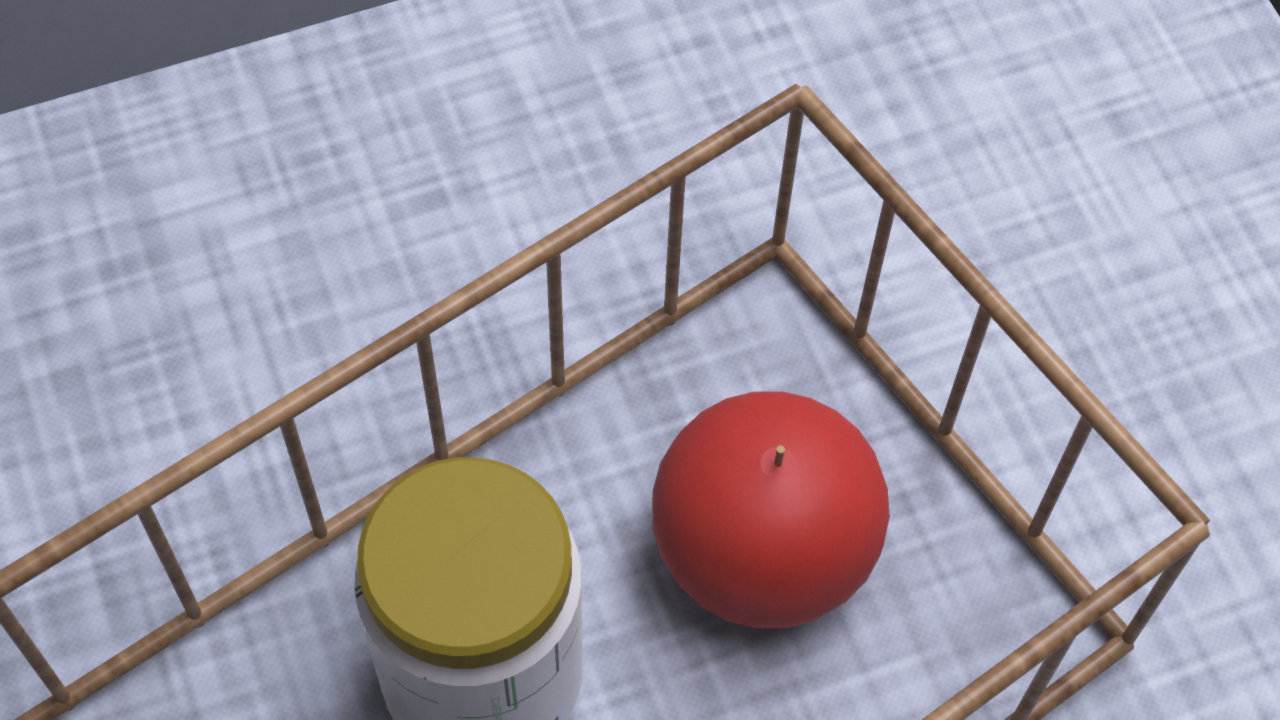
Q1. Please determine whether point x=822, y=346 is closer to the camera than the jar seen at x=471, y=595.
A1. No.

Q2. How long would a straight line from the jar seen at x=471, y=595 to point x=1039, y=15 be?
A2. It's about 0.365 metres.

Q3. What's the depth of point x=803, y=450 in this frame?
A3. It's about 0.641 metres away.

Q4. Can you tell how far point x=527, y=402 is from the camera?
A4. The camera is 0.716 metres from point x=527, y=402.

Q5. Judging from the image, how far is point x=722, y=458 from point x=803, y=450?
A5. My estimate is 0.025 metres.

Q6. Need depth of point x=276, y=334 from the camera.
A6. Looks like 0.736 metres.

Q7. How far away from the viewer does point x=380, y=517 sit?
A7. Looks like 0.591 metres.

